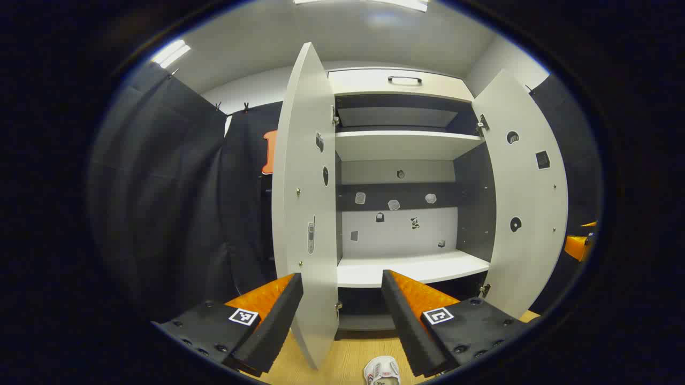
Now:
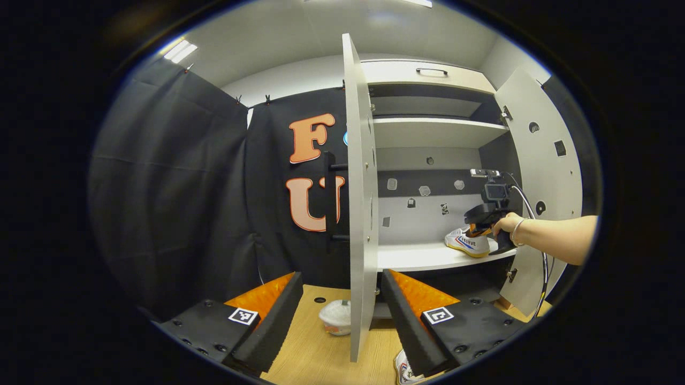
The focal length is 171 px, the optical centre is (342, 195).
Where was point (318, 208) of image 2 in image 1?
hidden
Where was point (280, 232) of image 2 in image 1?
[253, 241]
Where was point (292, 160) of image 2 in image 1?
[264, 171]
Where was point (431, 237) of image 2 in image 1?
[399, 252]
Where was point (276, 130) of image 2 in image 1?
[252, 139]
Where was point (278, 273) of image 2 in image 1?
[252, 282]
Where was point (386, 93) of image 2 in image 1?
[356, 104]
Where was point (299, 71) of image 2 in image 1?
[280, 79]
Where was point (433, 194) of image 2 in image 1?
[402, 208]
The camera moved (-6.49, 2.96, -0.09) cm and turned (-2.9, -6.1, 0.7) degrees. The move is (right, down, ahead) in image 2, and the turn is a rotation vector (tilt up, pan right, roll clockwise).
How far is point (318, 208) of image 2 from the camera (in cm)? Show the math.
Same point in image 1: hidden, so can't triangulate
Depth ≈ 97.1 cm
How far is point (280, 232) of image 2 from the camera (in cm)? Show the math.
Same point in image 1: (253, 241)
Lens distortion: too large to triangulate
Depth ≈ 101.5 cm
